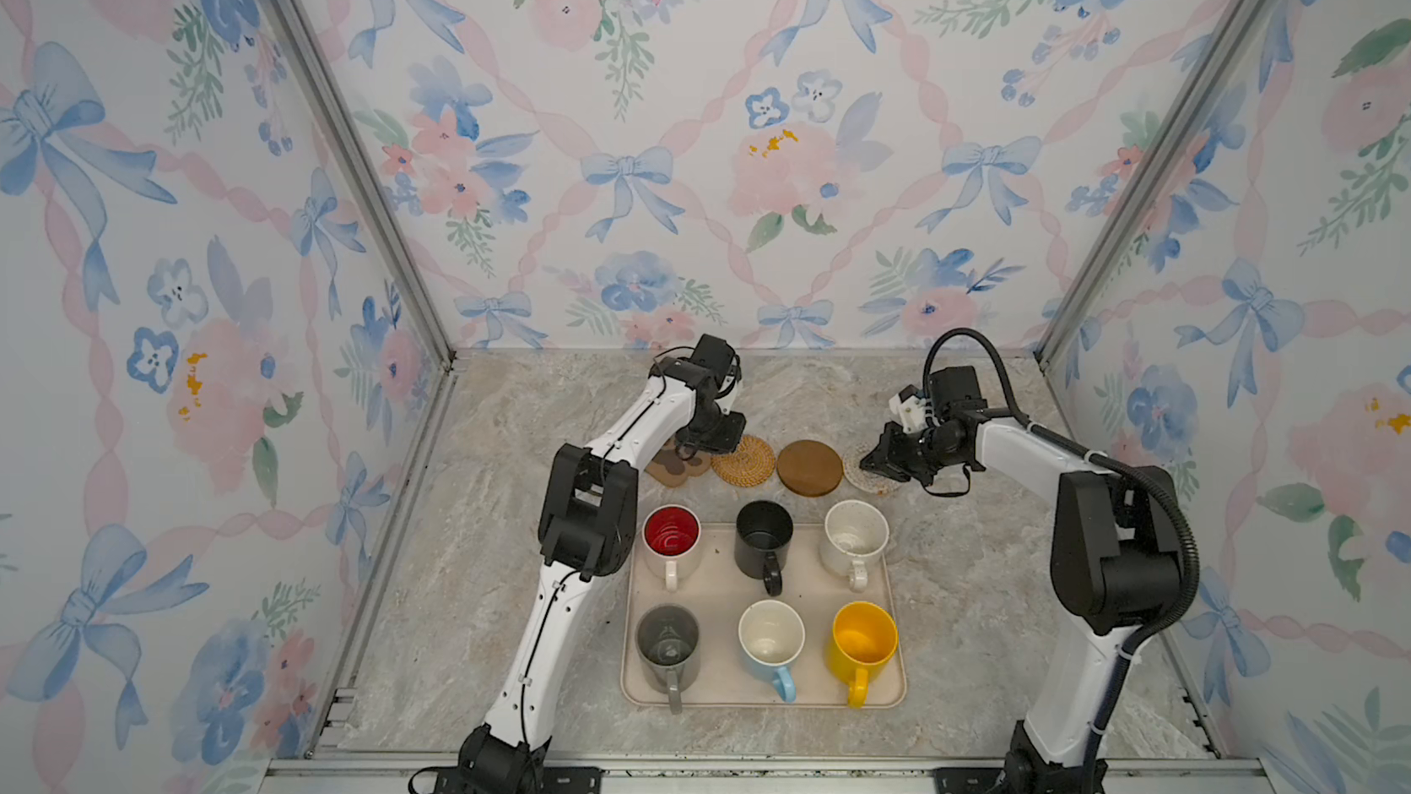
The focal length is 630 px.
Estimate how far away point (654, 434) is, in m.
0.734
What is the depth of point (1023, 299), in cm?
117.2
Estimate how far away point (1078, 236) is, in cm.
106.2
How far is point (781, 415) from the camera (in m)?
1.141
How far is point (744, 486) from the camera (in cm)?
103.9
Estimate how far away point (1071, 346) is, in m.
1.201
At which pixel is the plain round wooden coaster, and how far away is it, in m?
(808, 468), 1.059 m
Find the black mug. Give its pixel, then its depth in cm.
(763, 535), 96.3 cm
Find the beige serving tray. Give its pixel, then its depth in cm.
(716, 594), 92.4 cm
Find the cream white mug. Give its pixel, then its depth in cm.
(856, 535), 96.1 cm
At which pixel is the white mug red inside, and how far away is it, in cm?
(671, 535), 95.3 cm
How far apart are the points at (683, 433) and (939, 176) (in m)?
0.570
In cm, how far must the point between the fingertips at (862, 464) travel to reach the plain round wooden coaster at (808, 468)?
9.8
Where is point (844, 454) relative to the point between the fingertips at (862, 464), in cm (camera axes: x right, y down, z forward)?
-1.3, -1.2, 7.8
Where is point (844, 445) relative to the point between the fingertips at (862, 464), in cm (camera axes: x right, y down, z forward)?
-0.9, -2.7, 9.5
